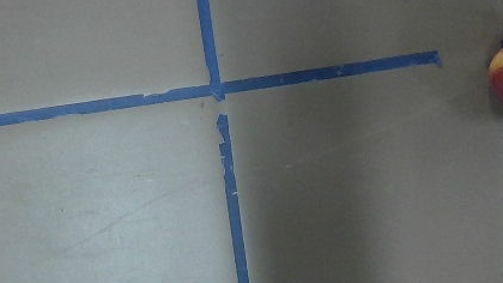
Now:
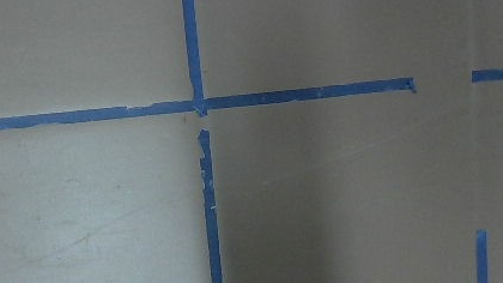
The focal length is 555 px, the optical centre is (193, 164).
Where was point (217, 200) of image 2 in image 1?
[238, 186]
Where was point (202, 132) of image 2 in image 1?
[221, 117]
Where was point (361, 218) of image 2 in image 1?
[388, 199]
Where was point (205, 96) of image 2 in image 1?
[222, 80]
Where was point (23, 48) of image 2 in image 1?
[39, 40]
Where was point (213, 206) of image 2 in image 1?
[235, 192]
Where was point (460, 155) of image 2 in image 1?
[491, 130]
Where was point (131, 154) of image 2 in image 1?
[150, 141]
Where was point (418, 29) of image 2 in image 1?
[442, 0]
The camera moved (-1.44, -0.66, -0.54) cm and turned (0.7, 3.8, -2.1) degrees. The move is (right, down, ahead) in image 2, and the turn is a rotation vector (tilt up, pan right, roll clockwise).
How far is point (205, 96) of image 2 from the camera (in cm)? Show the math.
Same point in image 1: (222, 80)
Lens distortion: small
Without the rotation = (222, 80) rotated by (-0.7, -3.8, 2.1) degrees = (188, 87)
Disparity in x = 188 - 205 = -17 px
Pixels from centre = 188 - 193 = -5 px
Depth = (focal length * move right - pixels from centre * move ahead) / disparity = (555 * (-1.44) - (-5) * (-0.54)) / (-17) = (-799.2 - 2.7) / (-17) = -801.9 / (-17) = 47.2 cm
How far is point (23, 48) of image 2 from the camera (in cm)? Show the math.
Same point in image 1: (39, 40)
Lens distortion: small
Without the rotation = (39, 40) rotated by (-0.7, -3.8, 2.1) degrees = (4, 38)
Disparity in x = 4 - 23 = -19 px
Pixels from centre = 4 - 193 = -189 px
Depth = (focal length * move right - pixels from centre * move ahead) / disparity = (555 * (-1.44) - (-189) * (-0.54)) / (-19) = (-799.2 - 102.06) / (-19) = -901.26 / (-19) = 47.4 cm
